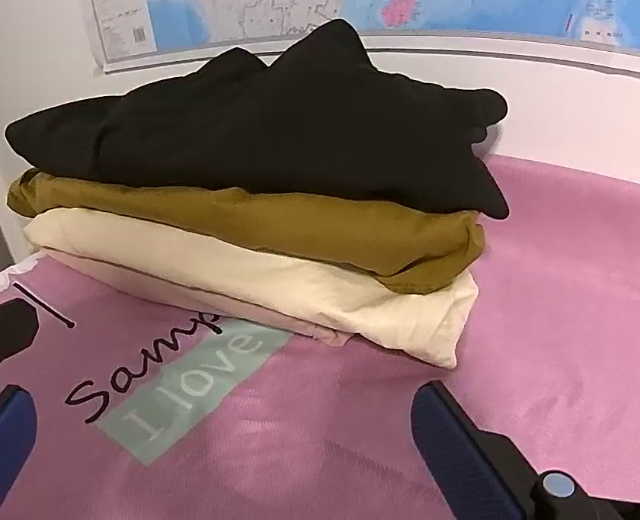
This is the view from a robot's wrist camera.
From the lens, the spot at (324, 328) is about 26.6 centimetres away.
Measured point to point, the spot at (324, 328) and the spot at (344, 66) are 16.8 centimetres apart.
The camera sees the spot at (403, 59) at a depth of 39.6 centimetres.
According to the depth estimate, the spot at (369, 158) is 23.0 centimetres from the camera.
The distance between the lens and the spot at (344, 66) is 29.3 centimetres.
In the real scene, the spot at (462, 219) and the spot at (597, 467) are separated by 14.0 centimetres, point to point.
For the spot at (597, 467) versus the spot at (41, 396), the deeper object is the spot at (41, 396).
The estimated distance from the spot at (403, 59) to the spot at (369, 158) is 21.8 centimetres.
